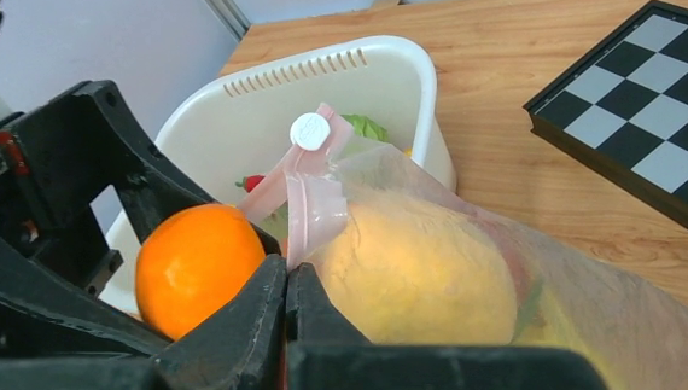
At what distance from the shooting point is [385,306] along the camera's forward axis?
5.99 inches

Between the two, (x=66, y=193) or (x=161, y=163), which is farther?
(x=161, y=163)

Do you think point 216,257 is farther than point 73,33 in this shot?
No

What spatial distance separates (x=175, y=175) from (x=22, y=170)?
68 mm

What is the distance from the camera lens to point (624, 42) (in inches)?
19.65

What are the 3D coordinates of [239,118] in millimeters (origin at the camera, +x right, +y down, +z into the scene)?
(-126, -91, 618)

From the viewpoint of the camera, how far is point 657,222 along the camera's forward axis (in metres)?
0.43

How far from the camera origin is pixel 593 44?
0.57 m

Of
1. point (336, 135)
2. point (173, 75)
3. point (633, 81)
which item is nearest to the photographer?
point (336, 135)

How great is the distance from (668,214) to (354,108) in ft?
0.98

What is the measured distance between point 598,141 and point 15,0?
76.3 cm

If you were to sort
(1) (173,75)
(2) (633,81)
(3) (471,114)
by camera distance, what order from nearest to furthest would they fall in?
1. (2) (633,81)
2. (3) (471,114)
3. (1) (173,75)

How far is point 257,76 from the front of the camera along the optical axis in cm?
56.6

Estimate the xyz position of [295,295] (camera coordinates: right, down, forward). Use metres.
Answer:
(-0.011, 0.022, 0.111)

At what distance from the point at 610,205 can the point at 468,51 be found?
0.929 feet

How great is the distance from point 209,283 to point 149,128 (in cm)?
77.3

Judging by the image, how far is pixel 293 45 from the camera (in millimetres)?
871

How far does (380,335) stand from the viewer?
0.503ft

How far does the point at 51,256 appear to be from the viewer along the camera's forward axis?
0.21 meters

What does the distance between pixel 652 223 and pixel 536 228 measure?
8.7 centimetres

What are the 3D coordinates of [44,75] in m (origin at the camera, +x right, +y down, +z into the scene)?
(-0.450, -0.179, 0.747)

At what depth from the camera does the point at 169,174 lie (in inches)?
9.73

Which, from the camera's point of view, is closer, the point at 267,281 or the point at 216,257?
the point at 267,281
